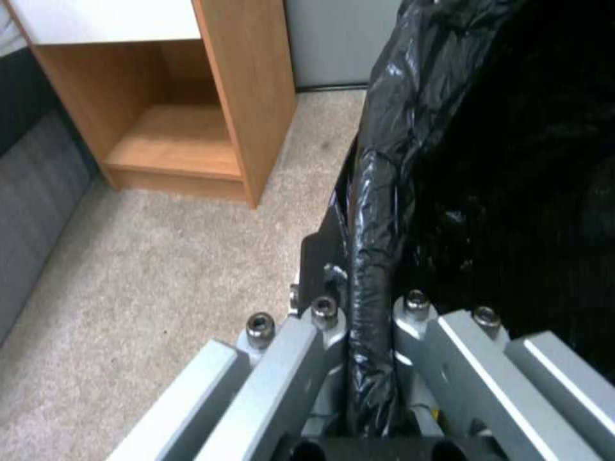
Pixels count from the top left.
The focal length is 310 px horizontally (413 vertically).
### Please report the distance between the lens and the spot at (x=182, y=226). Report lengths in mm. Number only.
674

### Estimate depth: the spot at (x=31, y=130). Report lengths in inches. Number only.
24.9

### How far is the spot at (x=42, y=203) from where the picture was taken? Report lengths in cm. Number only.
65.0

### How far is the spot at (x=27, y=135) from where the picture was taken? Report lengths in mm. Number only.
622

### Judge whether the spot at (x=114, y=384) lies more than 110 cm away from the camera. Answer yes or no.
No

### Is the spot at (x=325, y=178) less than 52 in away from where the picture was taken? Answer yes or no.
Yes

